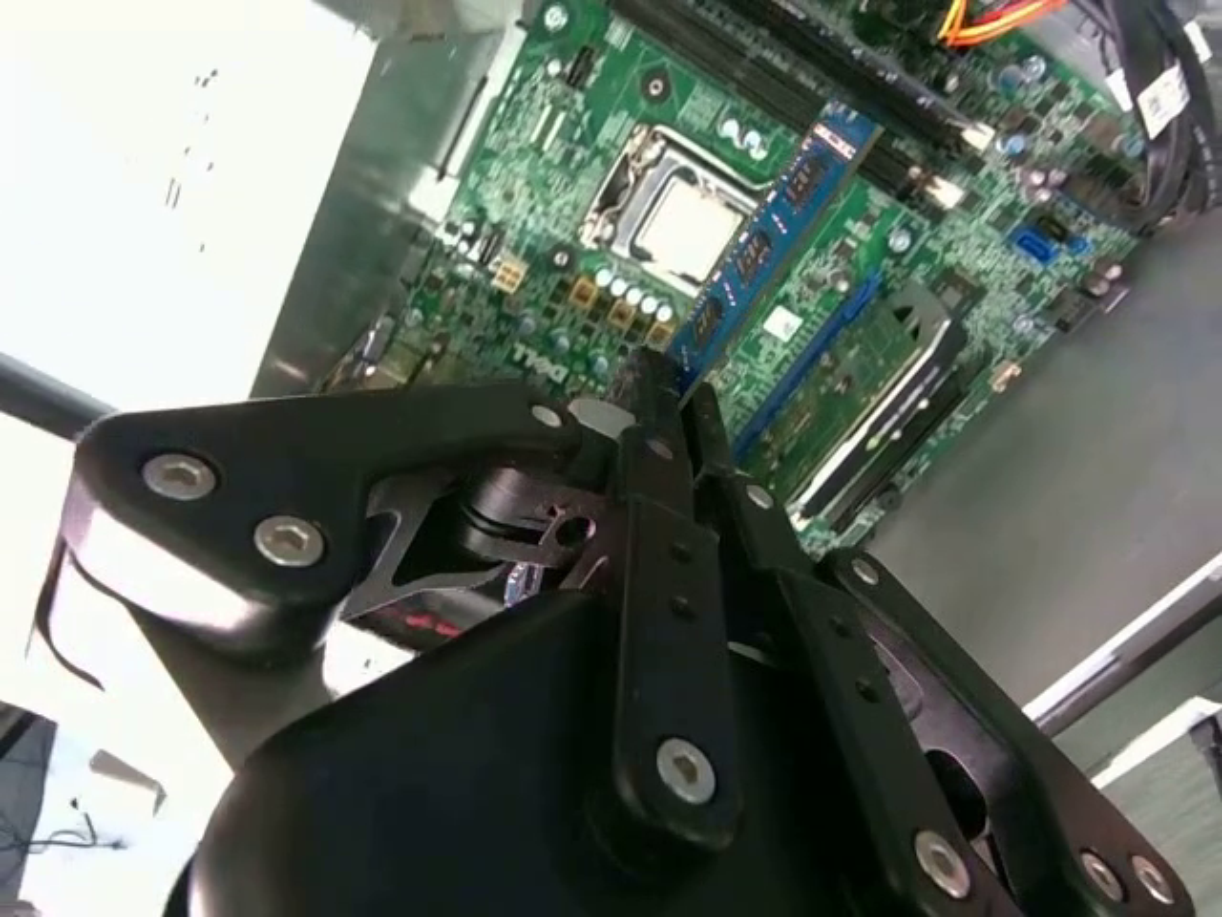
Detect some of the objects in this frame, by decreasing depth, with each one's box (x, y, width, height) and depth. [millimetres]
green motherboard: [378, 0, 762, 552]; 293 mm
black cable bundle: [1075, 0, 147, 235]; 234 mm

